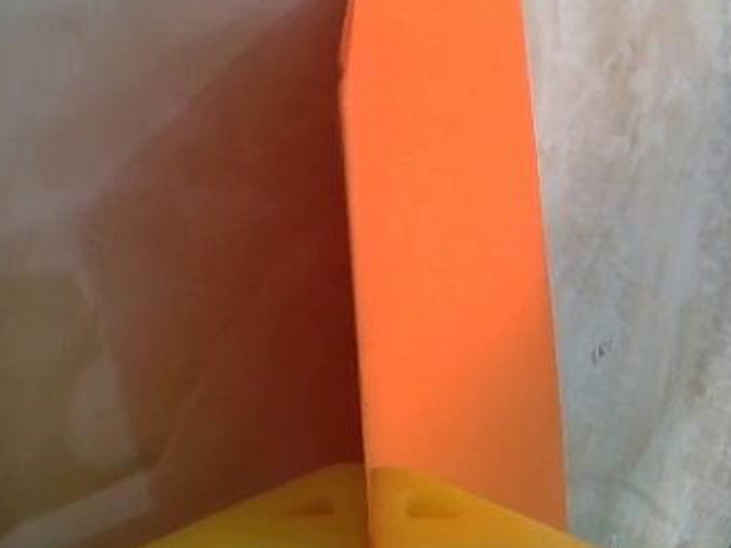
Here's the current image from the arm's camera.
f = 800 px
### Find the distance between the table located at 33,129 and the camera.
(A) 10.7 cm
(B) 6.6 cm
B

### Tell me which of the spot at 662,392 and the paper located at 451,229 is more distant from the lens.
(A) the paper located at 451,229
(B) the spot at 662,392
B

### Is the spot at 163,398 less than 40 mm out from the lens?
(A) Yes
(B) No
B

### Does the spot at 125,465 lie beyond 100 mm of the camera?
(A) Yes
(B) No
B

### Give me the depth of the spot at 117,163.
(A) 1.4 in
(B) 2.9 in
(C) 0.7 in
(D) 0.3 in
B

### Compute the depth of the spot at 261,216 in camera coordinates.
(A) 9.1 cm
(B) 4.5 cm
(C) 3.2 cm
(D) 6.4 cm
A

